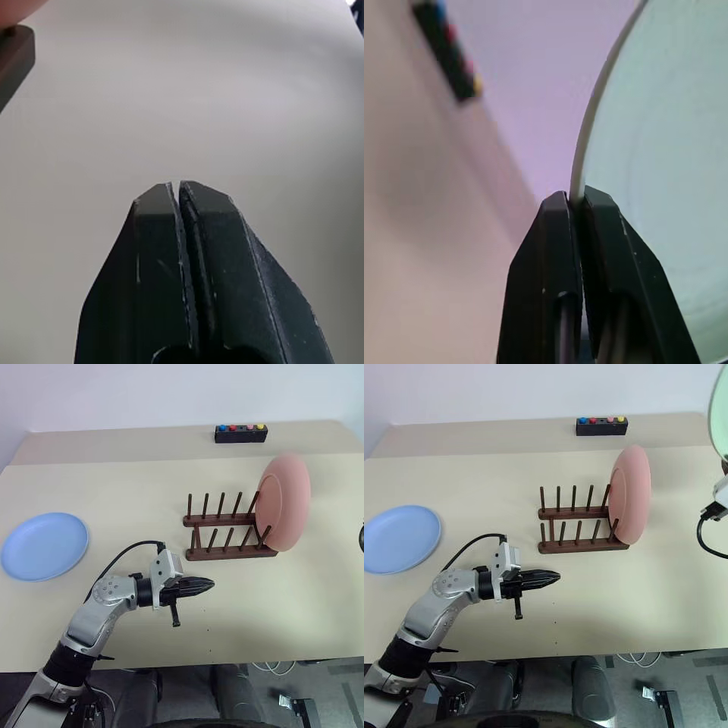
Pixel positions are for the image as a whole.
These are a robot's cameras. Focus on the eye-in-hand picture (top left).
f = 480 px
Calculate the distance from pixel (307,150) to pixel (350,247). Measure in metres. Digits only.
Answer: 0.063
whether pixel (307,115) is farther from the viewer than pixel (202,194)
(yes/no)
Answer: Yes
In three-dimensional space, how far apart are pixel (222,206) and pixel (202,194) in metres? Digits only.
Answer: 0.007
